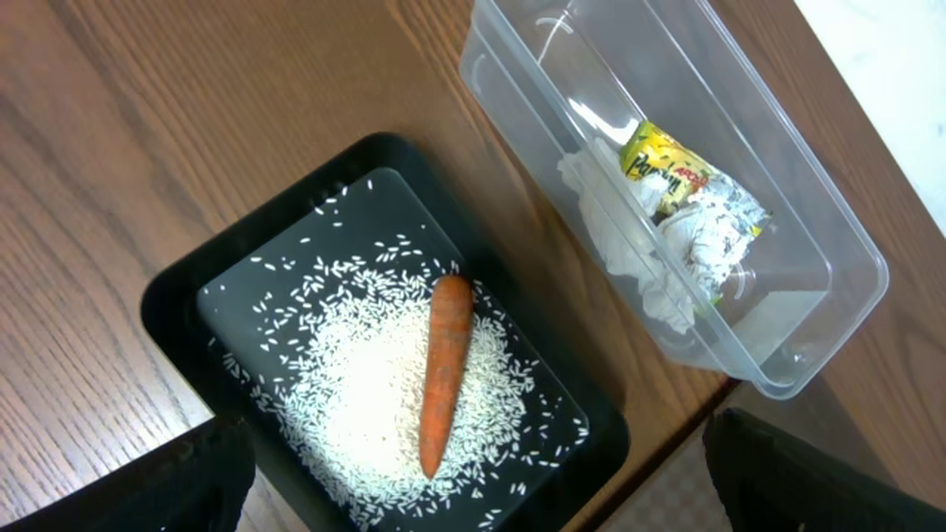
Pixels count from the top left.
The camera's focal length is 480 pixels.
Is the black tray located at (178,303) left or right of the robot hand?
left

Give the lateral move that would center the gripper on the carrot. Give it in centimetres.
left: 2.2 cm

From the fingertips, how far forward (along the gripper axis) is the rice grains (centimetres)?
~17.3 cm

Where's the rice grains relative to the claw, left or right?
left

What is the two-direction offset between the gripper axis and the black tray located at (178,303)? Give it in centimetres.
left: 18.1 cm and down: 7.5 cm

